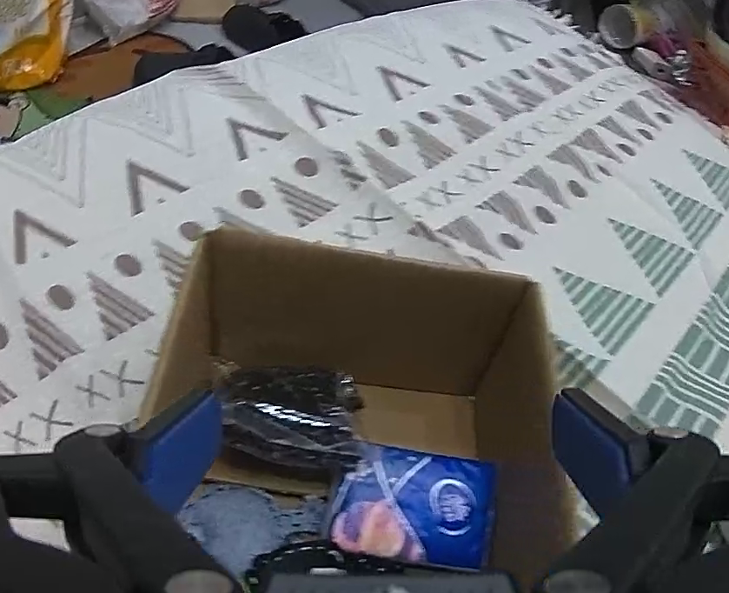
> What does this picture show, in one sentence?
It shows a gripper's view of an open cardboard box holding a few items, resting on a patterned cloth.
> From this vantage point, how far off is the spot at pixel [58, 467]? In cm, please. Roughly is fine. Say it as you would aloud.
Nine centimetres
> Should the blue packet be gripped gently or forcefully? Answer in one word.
Gently
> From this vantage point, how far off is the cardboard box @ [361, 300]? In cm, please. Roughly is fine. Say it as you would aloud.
Thirty centimetres
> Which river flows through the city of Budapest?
The Danube flows through Budapest.
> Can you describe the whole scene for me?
An open brown cardboard box sits on a white cloth printed with triangles, dots and zigzags. Inside it are a dark item in clear plastic, a blue packet and some fabric-like items. Gripper fingers with blue pads show at the lower edges, and assorted clutter lies beyond the cloth.
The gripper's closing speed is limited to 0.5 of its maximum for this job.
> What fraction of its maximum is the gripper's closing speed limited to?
The closing speed is limited to 0.5 of its maximum.
